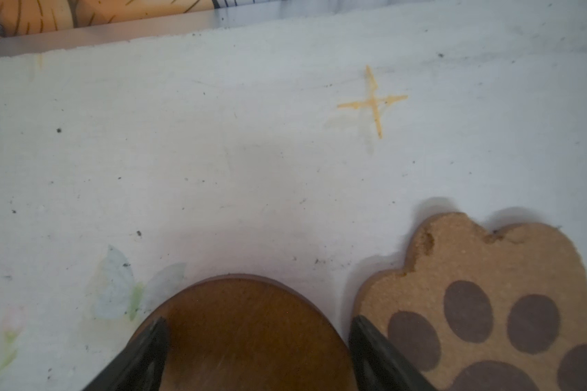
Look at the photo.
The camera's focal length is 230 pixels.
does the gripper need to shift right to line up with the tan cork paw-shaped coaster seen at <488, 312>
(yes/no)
Yes.

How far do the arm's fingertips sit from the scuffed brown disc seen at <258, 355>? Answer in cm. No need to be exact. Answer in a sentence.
From the end effector fingertips to the scuffed brown disc seen at <258, 355> it is 1 centimeter.

